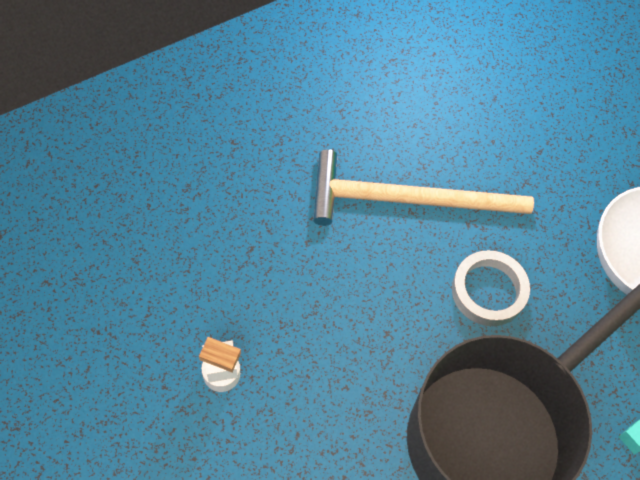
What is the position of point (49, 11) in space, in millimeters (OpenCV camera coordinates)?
(-796, -673, 2493)

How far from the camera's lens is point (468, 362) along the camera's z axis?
1.08 m

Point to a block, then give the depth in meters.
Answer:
[220, 354], 1.020 meters

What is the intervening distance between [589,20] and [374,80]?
381 millimetres

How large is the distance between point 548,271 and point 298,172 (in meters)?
0.38

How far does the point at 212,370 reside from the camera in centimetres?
102.7

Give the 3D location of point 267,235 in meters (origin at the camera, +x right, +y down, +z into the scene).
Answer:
(-0.073, -0.006, 1.183)

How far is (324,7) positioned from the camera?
4.496 feet

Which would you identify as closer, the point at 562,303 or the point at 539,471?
the point at 539,471

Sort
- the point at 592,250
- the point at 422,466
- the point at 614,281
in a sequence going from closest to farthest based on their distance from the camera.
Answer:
1. the point at 422,466
2. the point at 614,281
3. the point at 592,250

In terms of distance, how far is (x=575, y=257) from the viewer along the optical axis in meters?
1.19

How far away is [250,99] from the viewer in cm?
128.3

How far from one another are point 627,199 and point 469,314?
0.913ft

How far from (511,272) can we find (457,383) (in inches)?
6.92

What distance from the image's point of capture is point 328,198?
1.19m

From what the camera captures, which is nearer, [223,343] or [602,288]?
[223,343]

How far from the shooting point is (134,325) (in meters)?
1.11

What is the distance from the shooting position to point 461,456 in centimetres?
105.5
